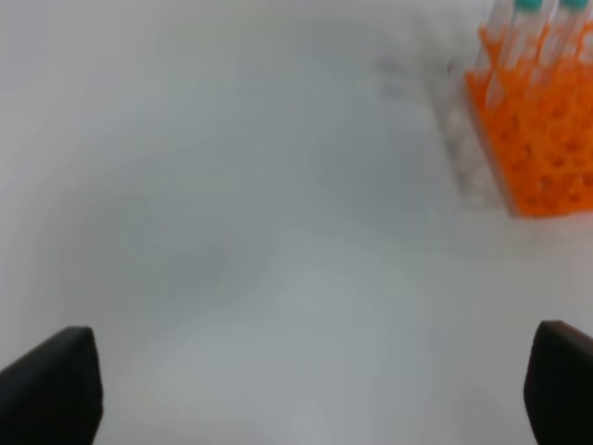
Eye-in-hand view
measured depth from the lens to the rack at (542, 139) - 42.6 cm
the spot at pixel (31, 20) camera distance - 61.7 cm
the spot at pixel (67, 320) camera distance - 38.9 cm
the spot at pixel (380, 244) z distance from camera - 43.2 cm
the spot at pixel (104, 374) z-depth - 36.5 cm
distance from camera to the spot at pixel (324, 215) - 45.0 cm
